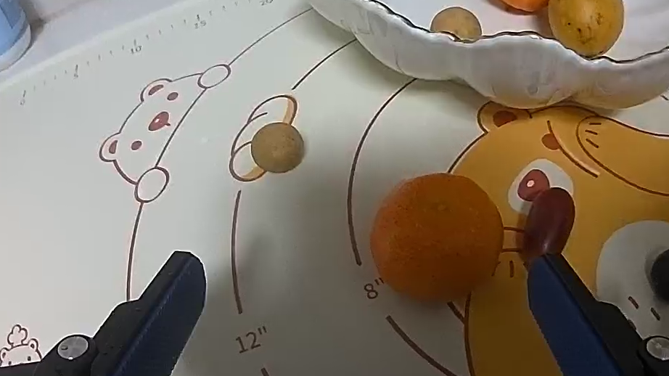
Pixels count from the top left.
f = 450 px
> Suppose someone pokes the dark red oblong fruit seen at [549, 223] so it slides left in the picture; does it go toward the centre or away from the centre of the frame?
toward the centre
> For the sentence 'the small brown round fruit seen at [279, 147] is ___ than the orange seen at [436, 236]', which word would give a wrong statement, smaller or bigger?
bigger
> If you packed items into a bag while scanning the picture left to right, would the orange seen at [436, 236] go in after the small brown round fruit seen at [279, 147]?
yes
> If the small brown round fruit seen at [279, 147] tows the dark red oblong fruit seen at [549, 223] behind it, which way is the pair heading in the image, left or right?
left
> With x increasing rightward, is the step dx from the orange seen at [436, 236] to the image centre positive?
no
